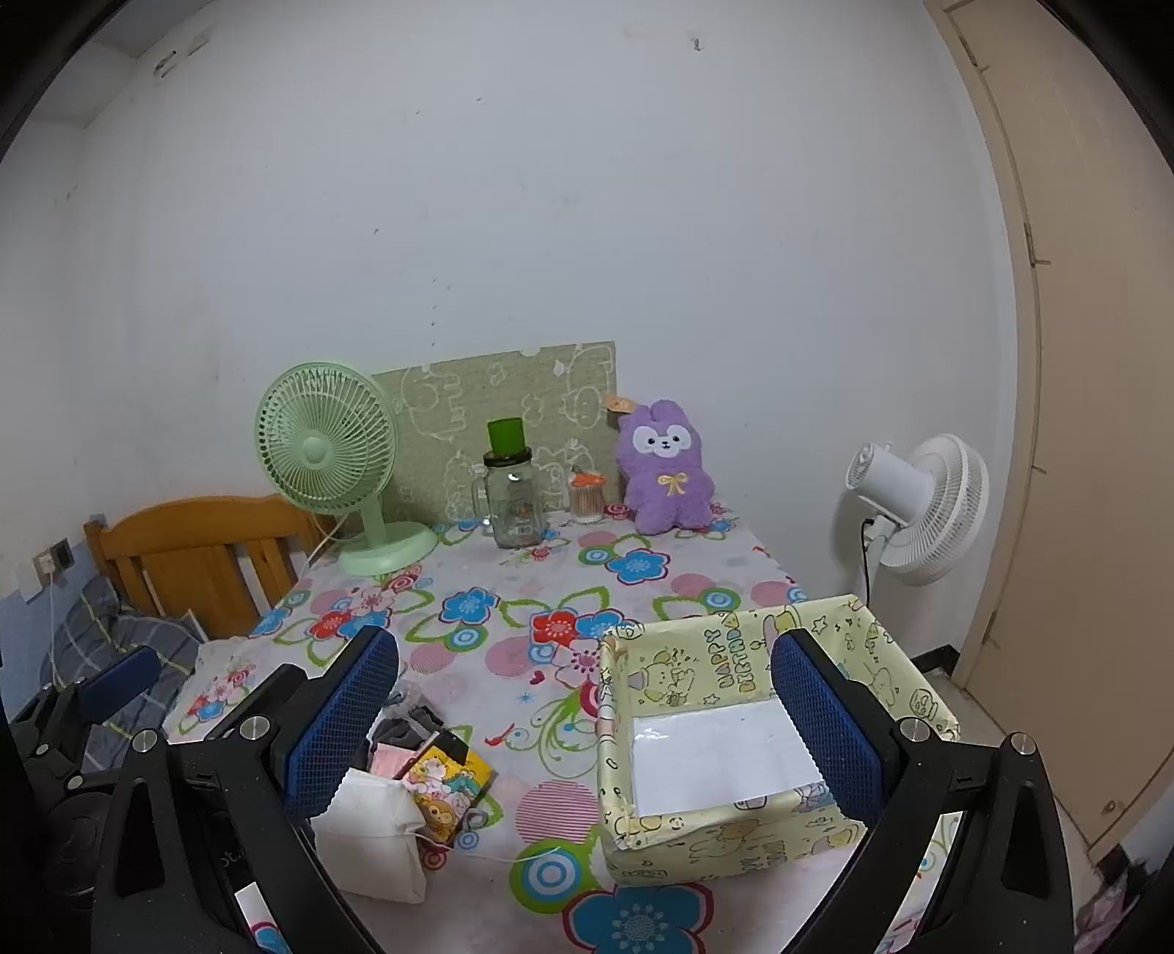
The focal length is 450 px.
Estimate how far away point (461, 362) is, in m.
0.71
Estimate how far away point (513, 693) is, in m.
0.38
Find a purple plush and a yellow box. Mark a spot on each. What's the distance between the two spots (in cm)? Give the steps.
Purple plush: pixel (665, 470), depth ≈ 66.2 cm
Yellow box: pixel (705, 830), depth ≈ 15.7 cm
Difference across the image ≈ 20.5 cm
Depth difference = 66.2 − 15.7 = 50.5 cm
Distance = √(difference across the image² + depth difference²) = √(20.5² + 50.5²) = 54.5 cm
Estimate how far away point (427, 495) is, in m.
0.79
